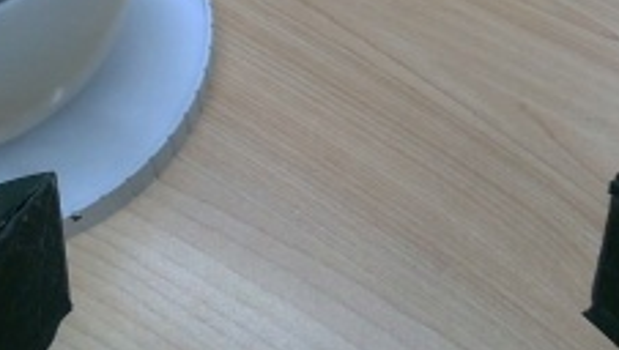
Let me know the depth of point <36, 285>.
Around 8 centimetres
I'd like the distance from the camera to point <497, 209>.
Around 22 centimetres
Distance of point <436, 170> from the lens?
Around 22 centimetres
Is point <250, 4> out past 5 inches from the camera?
Yes
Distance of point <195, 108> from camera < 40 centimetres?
Yes
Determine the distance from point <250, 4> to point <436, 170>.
Around 10 centimetres
